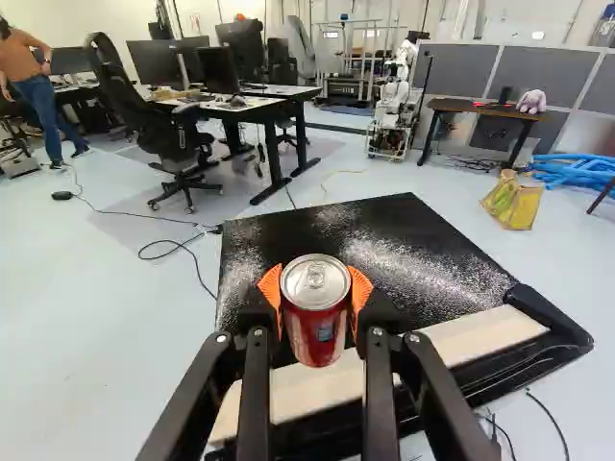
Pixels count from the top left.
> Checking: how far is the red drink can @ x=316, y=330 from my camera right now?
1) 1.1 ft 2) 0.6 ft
2)
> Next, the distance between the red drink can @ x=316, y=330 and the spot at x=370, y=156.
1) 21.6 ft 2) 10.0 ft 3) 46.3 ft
2)
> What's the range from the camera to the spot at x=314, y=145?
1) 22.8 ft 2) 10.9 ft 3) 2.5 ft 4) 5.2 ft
2)
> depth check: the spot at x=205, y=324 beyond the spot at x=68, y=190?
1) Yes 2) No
2)
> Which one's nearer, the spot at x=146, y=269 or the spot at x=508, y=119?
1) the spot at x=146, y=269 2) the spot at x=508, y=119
1)
